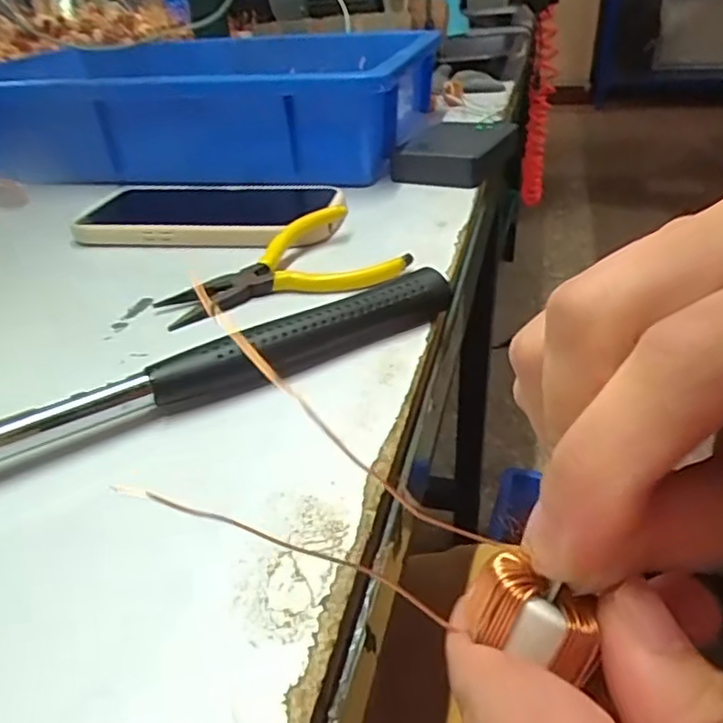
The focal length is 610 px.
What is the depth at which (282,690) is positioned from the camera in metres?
0.139

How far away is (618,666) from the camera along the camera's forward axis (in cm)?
10.0

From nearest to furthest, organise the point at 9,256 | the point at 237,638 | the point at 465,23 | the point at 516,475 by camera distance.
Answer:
the point at 237,638 → the point at 9,256 → the point at 516,475 → the point at 465,23

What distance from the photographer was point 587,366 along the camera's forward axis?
107 millimetres

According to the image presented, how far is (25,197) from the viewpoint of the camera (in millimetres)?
444

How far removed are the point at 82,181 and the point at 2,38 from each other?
104.5 centimetres

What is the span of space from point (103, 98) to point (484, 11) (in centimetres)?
133.8

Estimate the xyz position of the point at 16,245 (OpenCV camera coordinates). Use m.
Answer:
(-0.220, -0.074, 0.392)

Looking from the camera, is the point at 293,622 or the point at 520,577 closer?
the point at 520,577

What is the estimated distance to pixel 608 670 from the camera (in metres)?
0.100

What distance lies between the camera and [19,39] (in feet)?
3.967

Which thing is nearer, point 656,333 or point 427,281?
point 656,333

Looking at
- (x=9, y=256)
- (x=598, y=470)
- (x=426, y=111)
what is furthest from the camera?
(x=426, y=111)

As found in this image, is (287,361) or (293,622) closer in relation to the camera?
(293,622)

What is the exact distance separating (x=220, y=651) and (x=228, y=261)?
255 millimetres

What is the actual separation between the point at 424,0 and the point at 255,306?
0.775 meters

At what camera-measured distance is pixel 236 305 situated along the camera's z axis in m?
0.299

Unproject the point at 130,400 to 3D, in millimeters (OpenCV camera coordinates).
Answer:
(-80, 14, 214)

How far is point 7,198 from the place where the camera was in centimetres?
43.4

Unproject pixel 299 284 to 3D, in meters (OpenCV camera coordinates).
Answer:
(-0.031, -0.038, 0.303)

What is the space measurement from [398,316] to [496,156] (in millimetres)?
256

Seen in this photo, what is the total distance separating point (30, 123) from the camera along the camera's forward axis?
454 millimetres

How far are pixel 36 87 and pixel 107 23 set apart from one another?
92.3 cm
